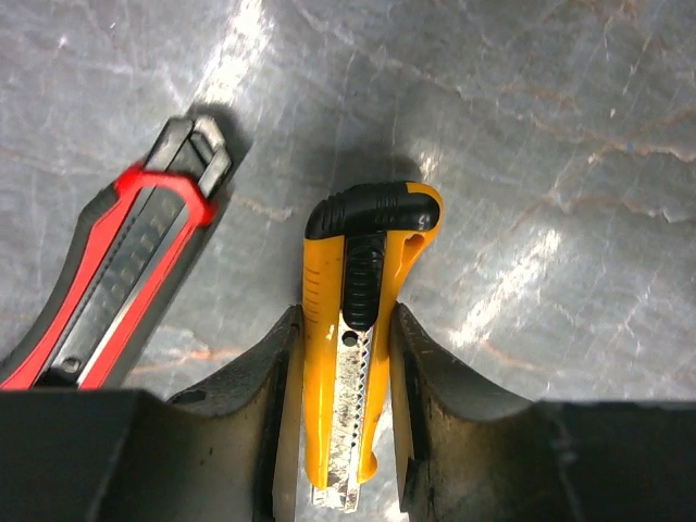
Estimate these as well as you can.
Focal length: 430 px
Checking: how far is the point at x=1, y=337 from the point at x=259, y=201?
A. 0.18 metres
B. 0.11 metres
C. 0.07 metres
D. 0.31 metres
B
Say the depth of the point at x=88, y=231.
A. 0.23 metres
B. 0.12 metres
B
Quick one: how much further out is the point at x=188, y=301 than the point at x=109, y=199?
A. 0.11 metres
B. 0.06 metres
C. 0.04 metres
C
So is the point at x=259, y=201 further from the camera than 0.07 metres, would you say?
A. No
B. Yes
B
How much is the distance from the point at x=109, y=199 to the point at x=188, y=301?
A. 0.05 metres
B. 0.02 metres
A
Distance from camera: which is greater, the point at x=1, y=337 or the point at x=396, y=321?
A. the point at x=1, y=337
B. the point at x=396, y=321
A
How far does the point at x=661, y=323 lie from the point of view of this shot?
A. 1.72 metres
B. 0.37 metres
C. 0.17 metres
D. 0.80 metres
C
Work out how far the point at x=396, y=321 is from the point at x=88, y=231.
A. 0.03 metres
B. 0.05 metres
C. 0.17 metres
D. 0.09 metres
D
